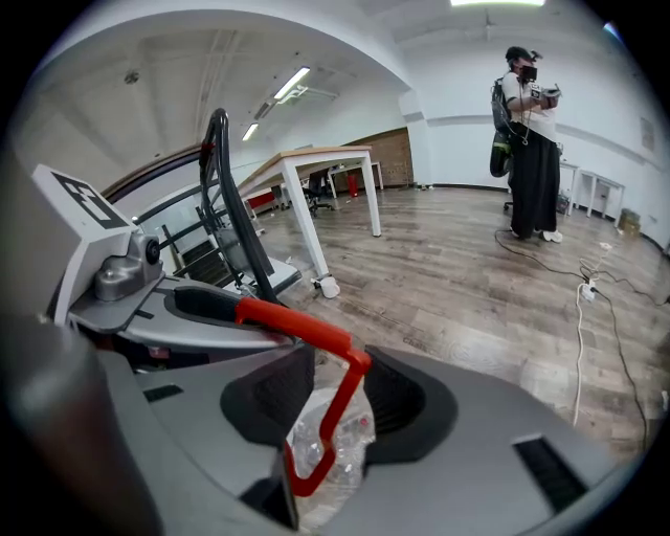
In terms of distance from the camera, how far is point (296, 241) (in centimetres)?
193.8

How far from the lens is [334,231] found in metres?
1.883

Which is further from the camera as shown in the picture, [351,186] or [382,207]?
[351,186]

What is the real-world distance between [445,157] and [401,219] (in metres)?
2.736

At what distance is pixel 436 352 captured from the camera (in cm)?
49.0

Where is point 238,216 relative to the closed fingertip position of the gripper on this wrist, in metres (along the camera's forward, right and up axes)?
(0.186, -0.199, 0.161)

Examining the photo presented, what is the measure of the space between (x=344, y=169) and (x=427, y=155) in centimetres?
210.7

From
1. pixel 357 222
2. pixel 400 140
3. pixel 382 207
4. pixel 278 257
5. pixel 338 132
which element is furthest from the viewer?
pixel 338 132

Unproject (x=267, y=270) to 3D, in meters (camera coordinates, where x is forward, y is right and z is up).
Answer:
(1.043, -0.476, -0.022)

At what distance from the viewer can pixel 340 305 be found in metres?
0.828

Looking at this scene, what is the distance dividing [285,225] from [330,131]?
3.669m

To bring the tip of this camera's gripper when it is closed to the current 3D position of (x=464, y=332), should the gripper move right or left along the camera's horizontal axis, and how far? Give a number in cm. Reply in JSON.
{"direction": "right", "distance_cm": 53.0}

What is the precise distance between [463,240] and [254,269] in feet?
4.699

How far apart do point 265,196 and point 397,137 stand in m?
5.264

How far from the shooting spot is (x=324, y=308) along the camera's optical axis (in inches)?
32.97

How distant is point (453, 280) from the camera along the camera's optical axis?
759mm

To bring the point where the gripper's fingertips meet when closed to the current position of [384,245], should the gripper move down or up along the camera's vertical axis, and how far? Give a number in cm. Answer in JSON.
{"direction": "up", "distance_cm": 23.6}

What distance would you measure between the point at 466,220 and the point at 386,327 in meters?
1.564

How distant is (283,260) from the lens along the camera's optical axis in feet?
5.043

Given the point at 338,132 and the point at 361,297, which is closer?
the point at 361,297

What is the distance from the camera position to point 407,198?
2.663 m

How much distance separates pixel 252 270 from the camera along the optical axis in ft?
1.138

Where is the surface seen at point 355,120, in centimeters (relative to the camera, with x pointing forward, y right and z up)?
(337.5, 53.4, 401.8)

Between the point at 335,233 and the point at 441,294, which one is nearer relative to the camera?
the point at 441,294

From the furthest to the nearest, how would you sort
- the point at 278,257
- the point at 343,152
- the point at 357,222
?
the point at 357,222 > the point at 278,257 > the point at 343,152

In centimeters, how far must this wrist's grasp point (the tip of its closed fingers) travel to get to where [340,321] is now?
66.0

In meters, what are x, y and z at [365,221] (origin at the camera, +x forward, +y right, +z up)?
(1.950, 0.383, 0.590)
